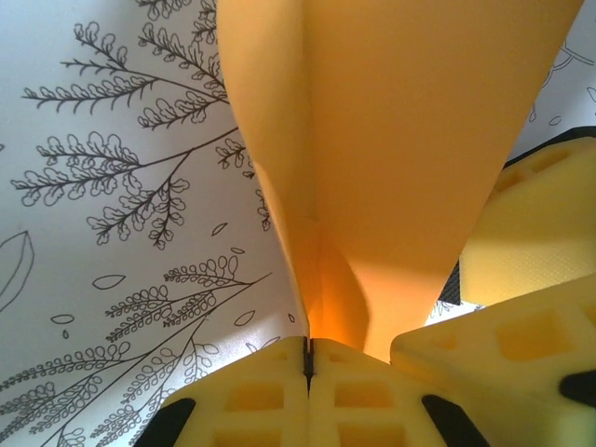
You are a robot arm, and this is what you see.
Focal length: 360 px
- Need the closer of the spot at (336, 276) and the spot at (210, 18) to the camera.
1. the spot at (336, 276) 2. the spot at (210, 18)
- 2
- Depth reading at the spot at (328, 102)?
1. 98 millimeters 2. 57 millimeters
- 1
- Report the point-to-point distance between the spot at (145, 243) and the spot at (210, 18).
1. 57 millimeters 2. 27 millimeters 3. 12 millimeters 4. 122 millimeters
- 1
- Range to the spot at (72, 283)?
1. 153 millimeters 2. 85 millimeters
- 2
